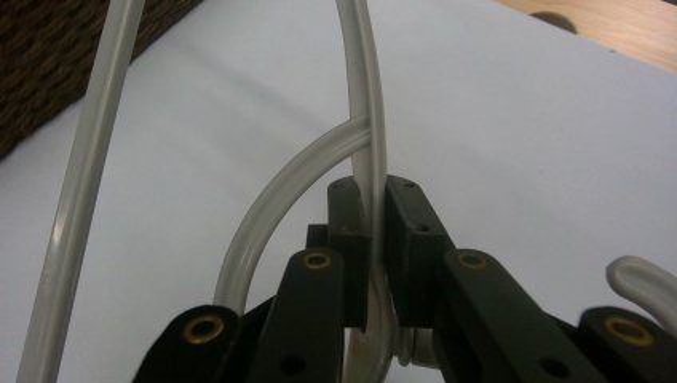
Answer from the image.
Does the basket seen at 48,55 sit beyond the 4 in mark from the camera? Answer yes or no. yes
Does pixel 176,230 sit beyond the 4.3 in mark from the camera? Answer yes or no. yes
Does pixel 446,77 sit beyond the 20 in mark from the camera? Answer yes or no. no
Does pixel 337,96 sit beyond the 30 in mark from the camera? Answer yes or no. no
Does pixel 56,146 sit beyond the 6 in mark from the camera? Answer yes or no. yes
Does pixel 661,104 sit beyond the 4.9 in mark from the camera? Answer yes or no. yes
